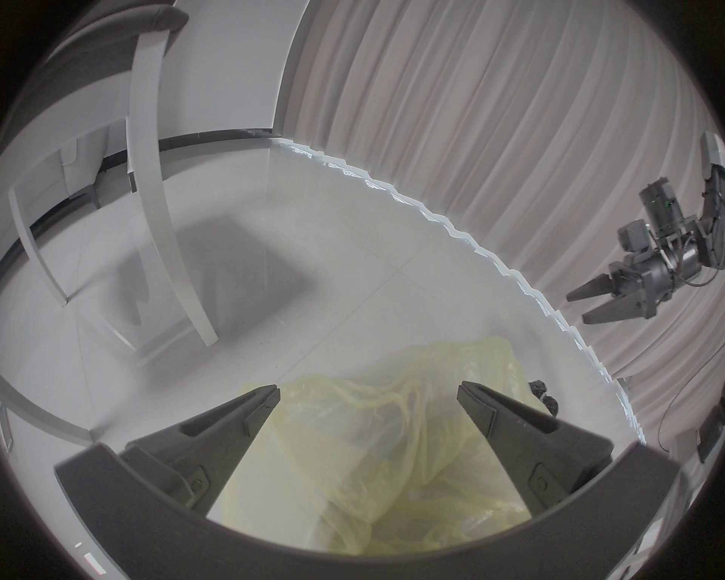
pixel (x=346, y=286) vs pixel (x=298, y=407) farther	pixel (x=346, y=286)
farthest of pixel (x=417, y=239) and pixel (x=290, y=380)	pixel (x=417, y=239)
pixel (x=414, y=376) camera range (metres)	0.39
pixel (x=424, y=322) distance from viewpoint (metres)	0.51
